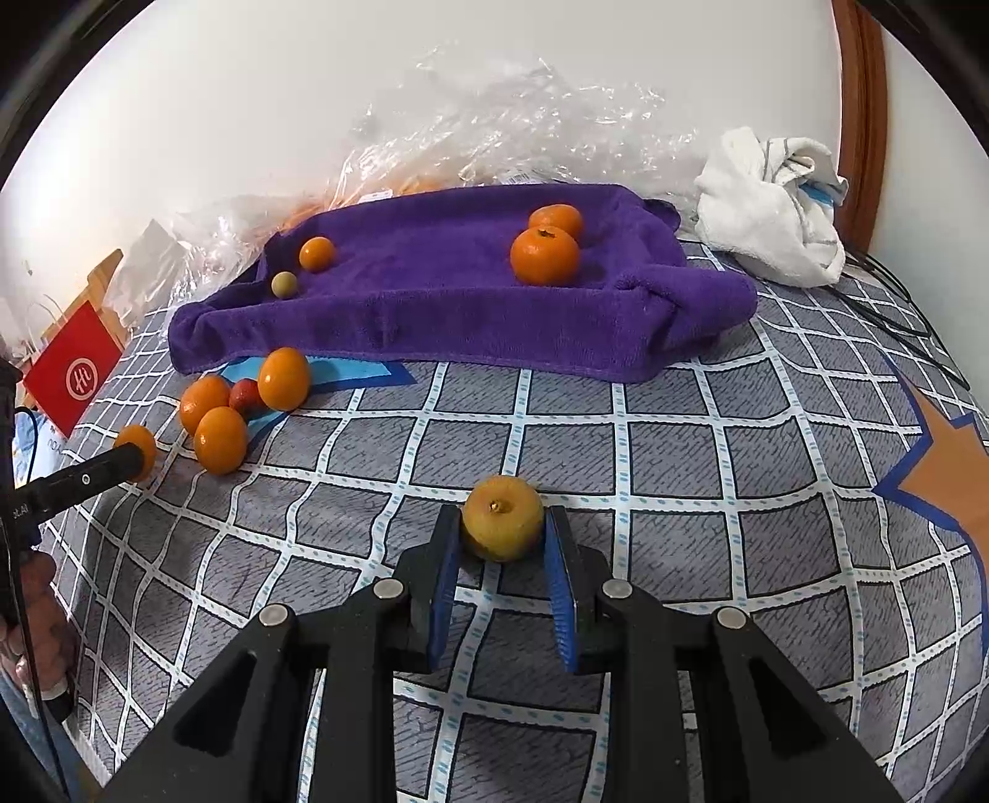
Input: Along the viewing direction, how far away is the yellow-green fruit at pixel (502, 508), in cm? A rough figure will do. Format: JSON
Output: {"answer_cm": 11}
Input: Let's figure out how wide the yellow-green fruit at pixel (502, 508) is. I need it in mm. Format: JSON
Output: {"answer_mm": 24}
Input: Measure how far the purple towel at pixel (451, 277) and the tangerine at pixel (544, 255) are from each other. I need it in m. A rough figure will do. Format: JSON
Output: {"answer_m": 0.08}
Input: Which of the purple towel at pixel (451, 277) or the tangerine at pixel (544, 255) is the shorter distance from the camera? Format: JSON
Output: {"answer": "tangerine"}
